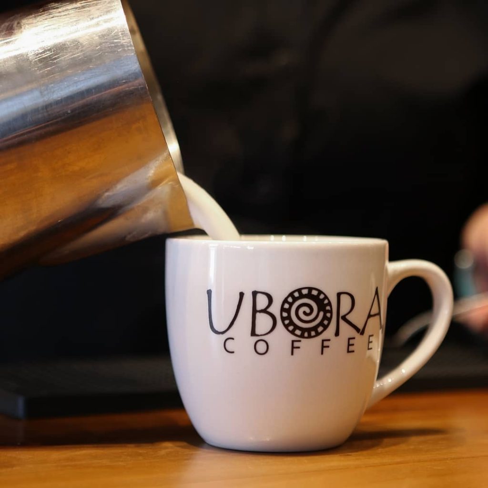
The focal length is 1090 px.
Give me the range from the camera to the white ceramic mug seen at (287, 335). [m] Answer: 0.411 m
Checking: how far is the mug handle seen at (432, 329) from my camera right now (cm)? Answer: 45.7 cm
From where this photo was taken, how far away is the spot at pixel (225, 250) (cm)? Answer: 41.3 cm
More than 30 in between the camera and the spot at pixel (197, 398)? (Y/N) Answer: N
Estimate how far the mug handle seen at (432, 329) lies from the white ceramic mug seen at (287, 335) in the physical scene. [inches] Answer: 3.1 in
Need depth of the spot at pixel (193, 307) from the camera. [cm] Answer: 42.2 cm
